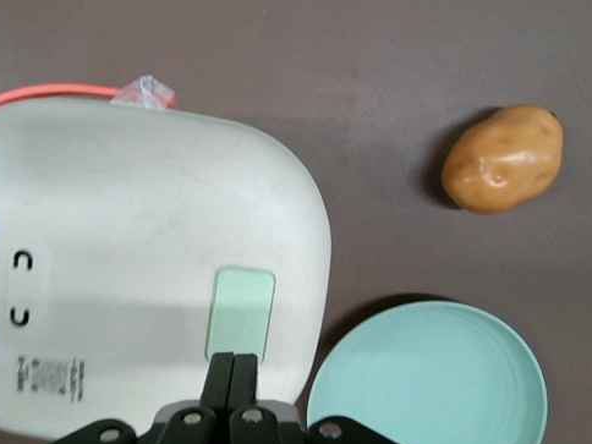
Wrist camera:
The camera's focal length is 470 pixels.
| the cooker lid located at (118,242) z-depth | 0.196 metres. |
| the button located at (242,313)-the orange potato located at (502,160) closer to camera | The button. |
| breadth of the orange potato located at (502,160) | 0.088 metres. |
